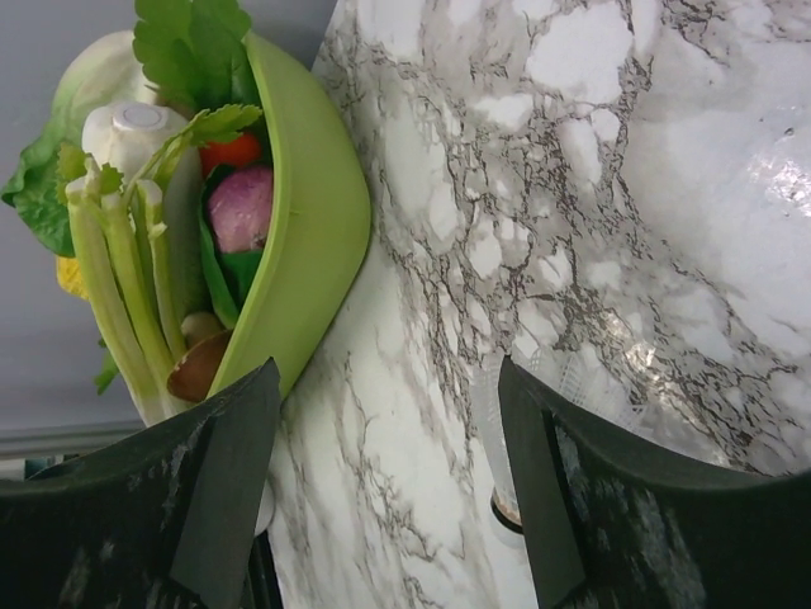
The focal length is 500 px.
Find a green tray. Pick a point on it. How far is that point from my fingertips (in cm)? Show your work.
Where the fingertips would meet: pixel (388, 373), depth ~ 14.9 cm
Green tray: pixel (317, 246), depth ~ 30.1 cm
Ahead = object depth - fingertip depth = 30.1 - 14.9 = 15.2 cm
Right of the fingertips ~ -4.9 cm
Down from the fingertips ~ -5.6 cm
Distance = sqrt(ahead**2 + right**2 + down**2) = sqrt(15.2**2 + (-4.9)**2 + (-5.6)**2) = 16.9 cm
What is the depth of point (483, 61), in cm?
26.4
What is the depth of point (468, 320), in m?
0.262
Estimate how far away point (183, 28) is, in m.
0.301
